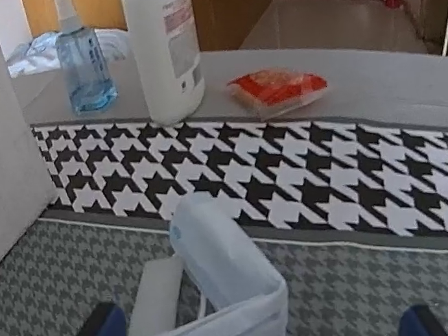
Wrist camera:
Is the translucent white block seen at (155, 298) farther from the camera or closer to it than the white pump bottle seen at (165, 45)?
closer
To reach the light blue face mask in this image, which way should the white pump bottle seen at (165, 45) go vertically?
down
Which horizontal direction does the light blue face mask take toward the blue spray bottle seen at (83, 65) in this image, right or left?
left
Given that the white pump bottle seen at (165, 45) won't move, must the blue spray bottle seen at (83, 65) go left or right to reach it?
right
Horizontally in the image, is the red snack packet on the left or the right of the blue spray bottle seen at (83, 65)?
right
